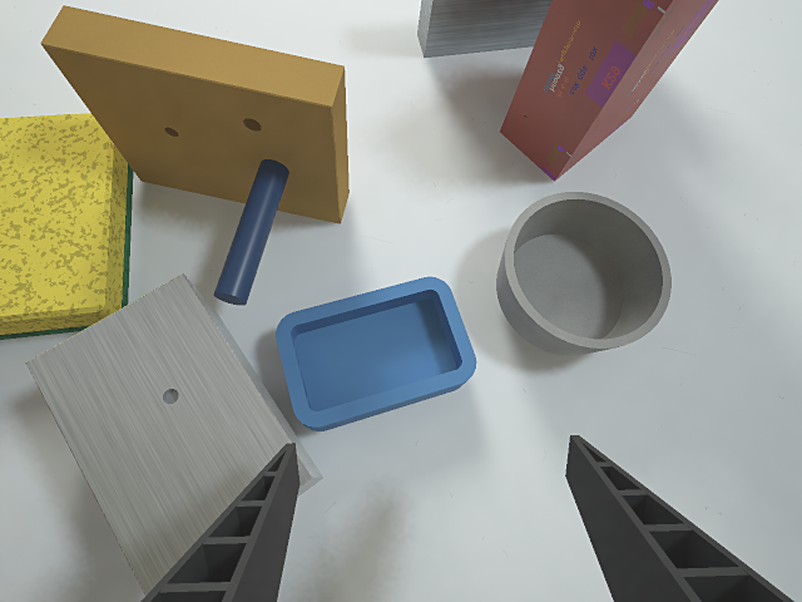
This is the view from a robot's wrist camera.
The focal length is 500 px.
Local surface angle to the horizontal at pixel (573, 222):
82 degrees
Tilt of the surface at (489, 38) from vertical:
0 degrees
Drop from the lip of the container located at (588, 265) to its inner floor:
3 centimeters
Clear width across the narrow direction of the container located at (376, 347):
4 centimeters
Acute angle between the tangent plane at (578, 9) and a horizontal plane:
90 degrees
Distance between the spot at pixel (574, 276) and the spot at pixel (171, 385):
21 centimeters
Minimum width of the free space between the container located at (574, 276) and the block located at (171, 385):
12 centimeters
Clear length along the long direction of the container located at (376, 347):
7 centimeters
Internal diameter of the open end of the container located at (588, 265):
7 centimeters
